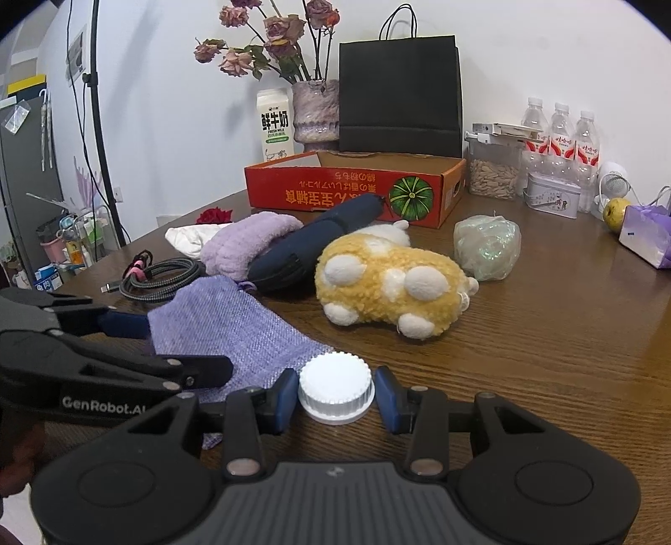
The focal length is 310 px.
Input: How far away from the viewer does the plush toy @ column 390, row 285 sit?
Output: About 18.4 centimetres.
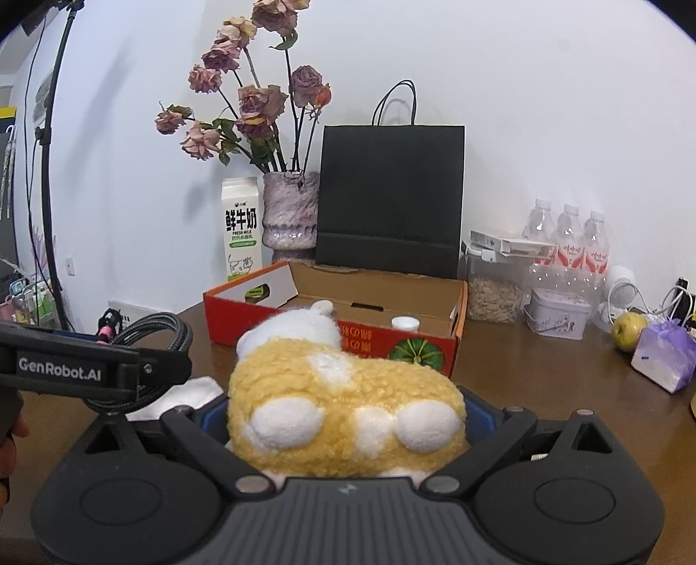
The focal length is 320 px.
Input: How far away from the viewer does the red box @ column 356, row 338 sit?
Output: About 33.6 centimetres.
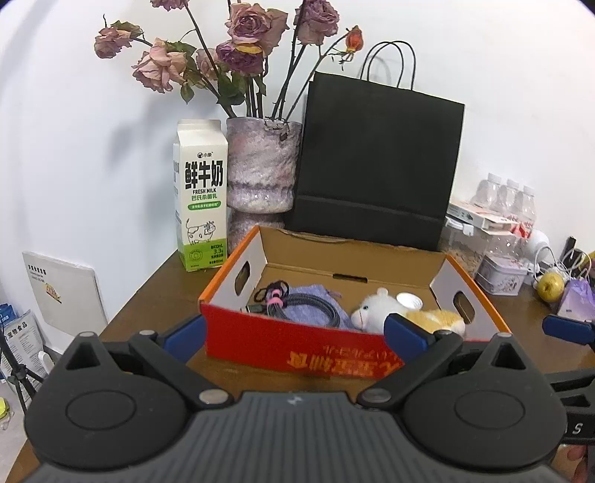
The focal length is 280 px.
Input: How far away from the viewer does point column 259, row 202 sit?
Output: About 41.7 centimetres.
